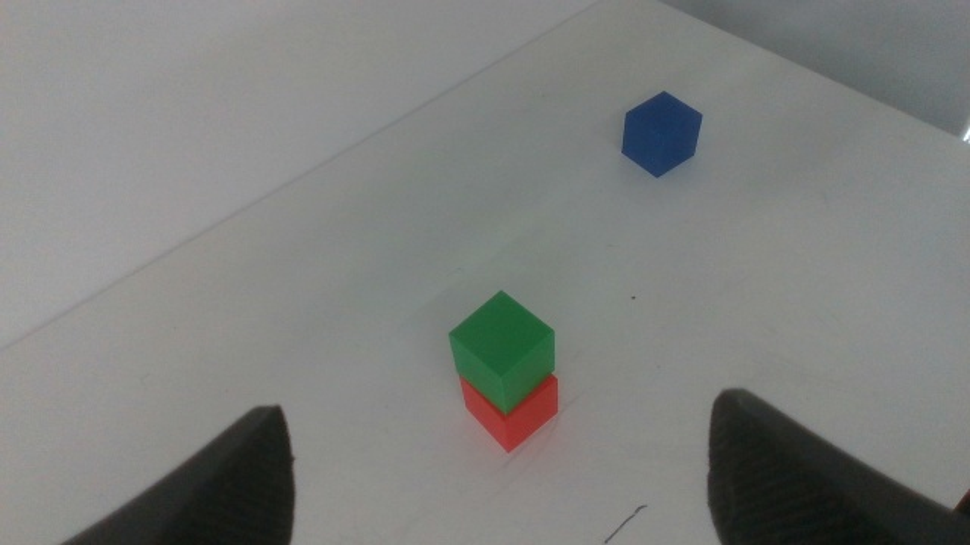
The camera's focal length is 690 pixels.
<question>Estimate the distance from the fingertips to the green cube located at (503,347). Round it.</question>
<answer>The fingertips are 33 centimetres from the green cube located at (503,347).</answer>
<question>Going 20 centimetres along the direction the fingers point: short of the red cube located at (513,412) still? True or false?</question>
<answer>True</answer>
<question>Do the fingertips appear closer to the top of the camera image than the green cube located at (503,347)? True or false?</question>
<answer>False.</answer>
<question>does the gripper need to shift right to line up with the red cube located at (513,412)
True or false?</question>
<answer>True</answer>
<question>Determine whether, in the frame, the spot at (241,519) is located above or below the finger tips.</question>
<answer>The spot at (241,519) appears below the finger tips in the frame.</answer>
